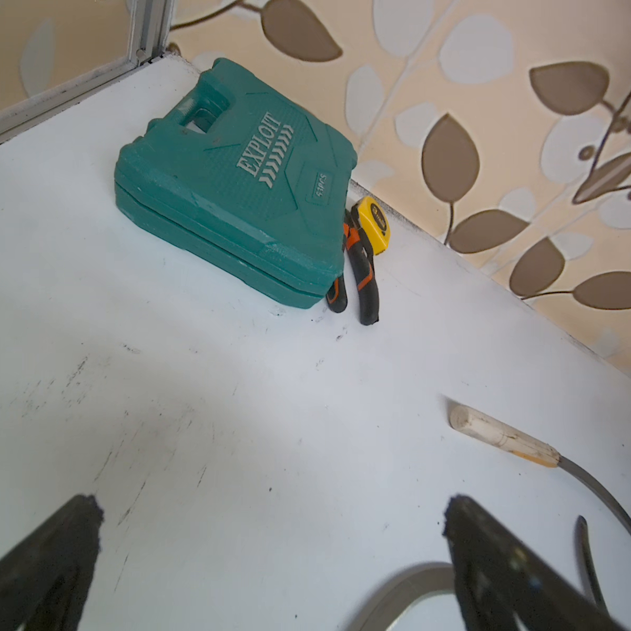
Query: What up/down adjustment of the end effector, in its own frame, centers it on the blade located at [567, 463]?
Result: Shift 22.5 centimeters down.
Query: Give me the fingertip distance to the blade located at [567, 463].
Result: 44.9 centimeters away.
